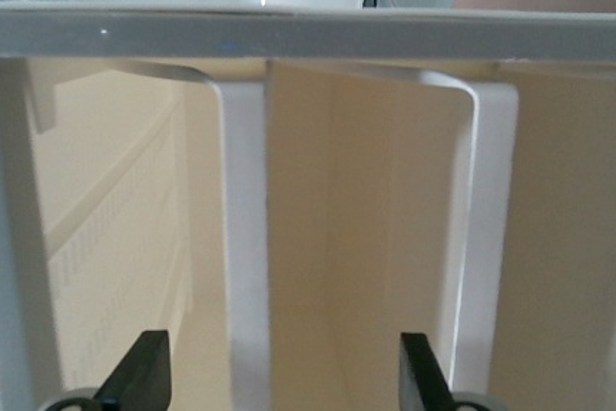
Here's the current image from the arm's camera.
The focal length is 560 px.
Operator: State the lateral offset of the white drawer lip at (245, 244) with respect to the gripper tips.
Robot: 0.4 inches to the left
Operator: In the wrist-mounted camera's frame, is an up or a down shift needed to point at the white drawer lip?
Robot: up
